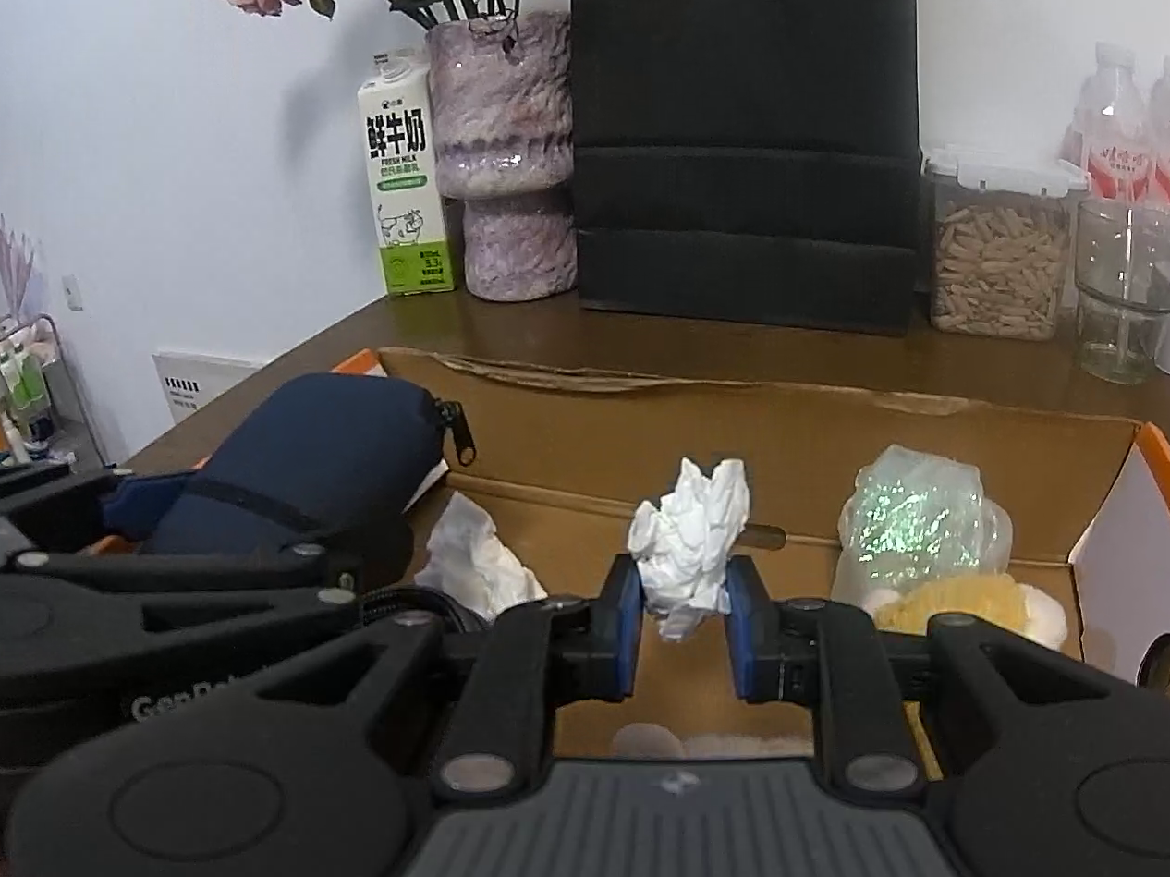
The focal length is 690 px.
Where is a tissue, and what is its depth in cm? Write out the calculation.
Position in the image: (683, 540)
Edge pixels: (628, 534), (728, 555)
Span in pixels = √((728 - 628)² + (555 - 534)²) = 102 px
Real span ≈ 2.0 cm
Depth = focal length · real span / span in pixels = 690 · 2.0 / 102 = 13.5 cm
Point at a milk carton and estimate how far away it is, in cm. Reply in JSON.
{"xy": [396, 97], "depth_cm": 52.0}
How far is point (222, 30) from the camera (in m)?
0.643
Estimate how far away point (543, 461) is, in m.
0.293
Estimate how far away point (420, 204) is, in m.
0.563
